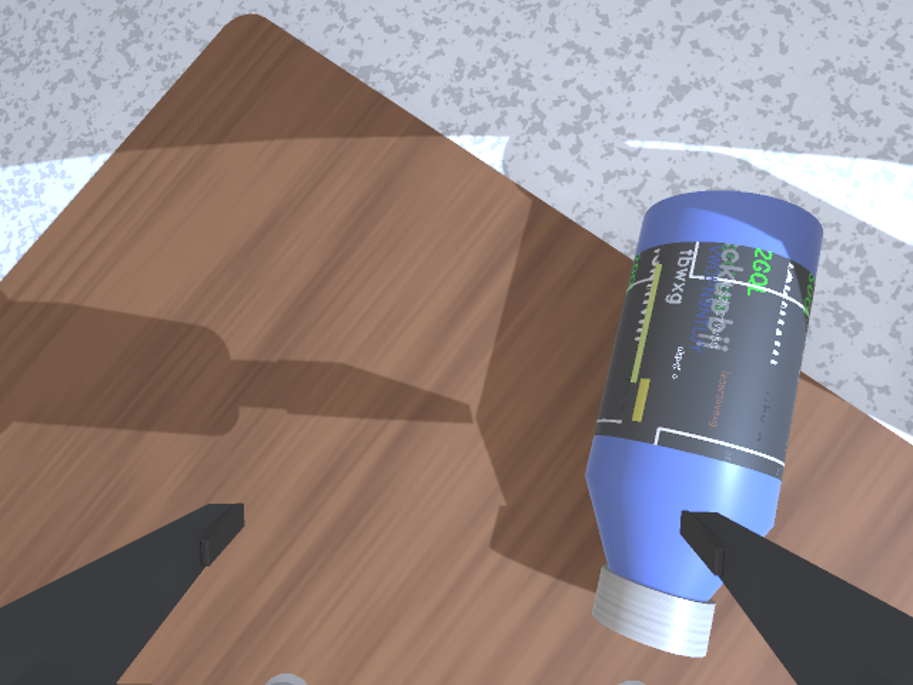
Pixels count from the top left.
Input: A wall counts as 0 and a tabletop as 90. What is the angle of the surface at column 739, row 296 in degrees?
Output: 87 degrees
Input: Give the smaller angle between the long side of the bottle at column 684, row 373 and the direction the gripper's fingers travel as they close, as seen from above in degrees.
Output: 76 degrees
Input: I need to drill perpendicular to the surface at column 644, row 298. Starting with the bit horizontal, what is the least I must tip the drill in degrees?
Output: 33 degrees
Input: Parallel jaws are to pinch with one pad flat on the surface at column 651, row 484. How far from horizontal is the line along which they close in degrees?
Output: 64 degrees
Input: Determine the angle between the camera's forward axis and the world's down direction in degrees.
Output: 15 degrees
